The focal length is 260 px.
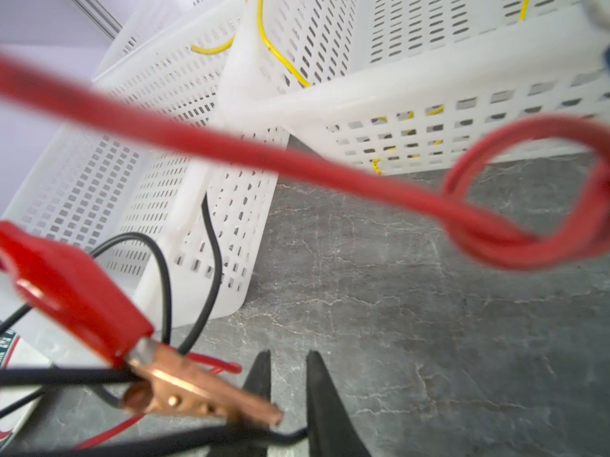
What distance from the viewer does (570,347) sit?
121 mm

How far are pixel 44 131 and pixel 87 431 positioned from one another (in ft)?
2.014

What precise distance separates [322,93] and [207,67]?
225mm

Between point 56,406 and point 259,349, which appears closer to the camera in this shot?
point 259,349

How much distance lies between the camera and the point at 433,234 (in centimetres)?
16.3

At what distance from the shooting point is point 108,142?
35.3 cm

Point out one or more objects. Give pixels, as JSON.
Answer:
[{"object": "black strand", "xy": [294, 435]}]

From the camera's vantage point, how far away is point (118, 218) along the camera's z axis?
355mm

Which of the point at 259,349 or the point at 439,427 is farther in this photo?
the point at 259,349

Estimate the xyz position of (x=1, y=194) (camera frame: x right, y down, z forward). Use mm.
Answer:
(-625, -65, 483)

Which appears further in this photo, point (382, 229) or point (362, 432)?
point (382, 229)

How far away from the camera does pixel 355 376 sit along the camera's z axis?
15.3cm

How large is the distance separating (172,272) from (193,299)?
0.099ft

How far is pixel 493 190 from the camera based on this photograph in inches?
6.22

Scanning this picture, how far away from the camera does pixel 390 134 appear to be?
0.400 ft

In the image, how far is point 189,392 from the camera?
0.203ft

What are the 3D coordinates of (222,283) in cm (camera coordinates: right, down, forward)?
(-5.4, 3.3, 16.5)

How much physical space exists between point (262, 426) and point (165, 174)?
35.2 cm
